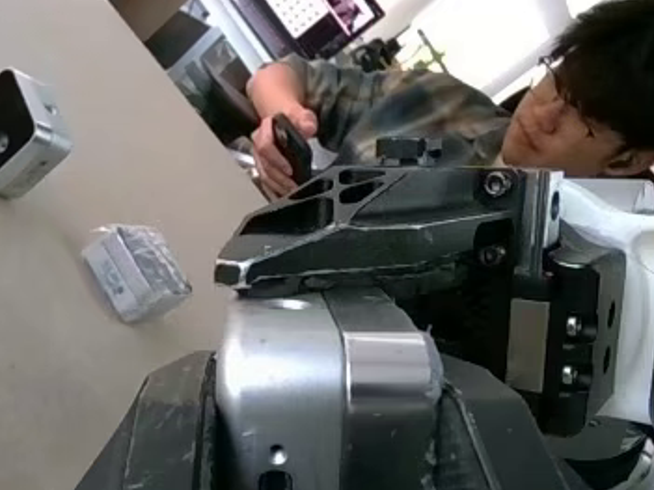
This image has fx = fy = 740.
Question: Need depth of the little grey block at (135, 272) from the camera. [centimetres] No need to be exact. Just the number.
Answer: 32

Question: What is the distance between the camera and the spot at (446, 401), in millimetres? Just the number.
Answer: 79

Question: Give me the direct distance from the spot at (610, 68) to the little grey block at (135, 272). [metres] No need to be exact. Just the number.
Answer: 0.76

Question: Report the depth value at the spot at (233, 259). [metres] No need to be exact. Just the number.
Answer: 0.10

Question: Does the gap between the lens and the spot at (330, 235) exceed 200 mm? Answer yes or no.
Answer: No

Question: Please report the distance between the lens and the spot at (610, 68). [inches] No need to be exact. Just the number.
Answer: 36

